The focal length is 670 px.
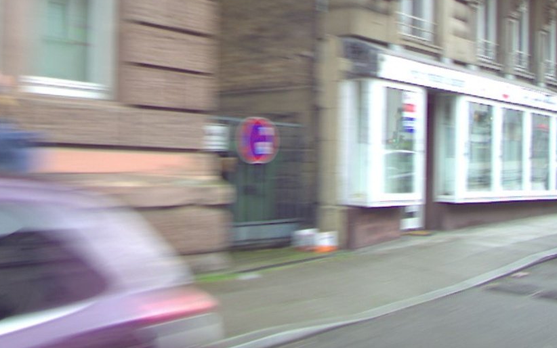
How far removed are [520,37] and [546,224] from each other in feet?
12.7

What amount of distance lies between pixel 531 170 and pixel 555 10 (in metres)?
3.51

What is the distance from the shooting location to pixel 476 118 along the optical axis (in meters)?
12.3

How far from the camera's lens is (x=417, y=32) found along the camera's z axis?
440 inches

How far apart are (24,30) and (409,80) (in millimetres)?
5928

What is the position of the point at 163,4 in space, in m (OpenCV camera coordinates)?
(-1.14, -1.63, 6.60)

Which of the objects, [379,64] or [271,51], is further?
[271,51]

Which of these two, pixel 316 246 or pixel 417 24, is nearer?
pixel 316 246

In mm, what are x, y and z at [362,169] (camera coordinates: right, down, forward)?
(1129, -69, 9712)

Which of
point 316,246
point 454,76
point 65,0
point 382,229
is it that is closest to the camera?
point 65,0

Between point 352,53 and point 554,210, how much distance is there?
7.34 m

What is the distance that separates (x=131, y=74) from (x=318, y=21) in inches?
167

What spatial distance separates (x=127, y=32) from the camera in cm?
639

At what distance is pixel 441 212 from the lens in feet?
37.4

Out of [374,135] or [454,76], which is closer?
[374,135]

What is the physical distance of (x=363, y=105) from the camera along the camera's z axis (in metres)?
9.69

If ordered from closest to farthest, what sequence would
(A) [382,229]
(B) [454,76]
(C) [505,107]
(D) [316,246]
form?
(D) [316,246] < (A) [382,229] < (B) [454,76] < (C) [505,107]

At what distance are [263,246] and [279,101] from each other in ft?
7.11

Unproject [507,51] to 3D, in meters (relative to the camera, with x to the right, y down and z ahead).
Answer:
(4.17, -2.21, 13.41)

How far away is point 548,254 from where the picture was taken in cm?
957

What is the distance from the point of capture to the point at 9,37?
17.7ft

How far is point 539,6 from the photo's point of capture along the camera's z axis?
1463cm

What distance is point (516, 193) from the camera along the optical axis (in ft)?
41.7
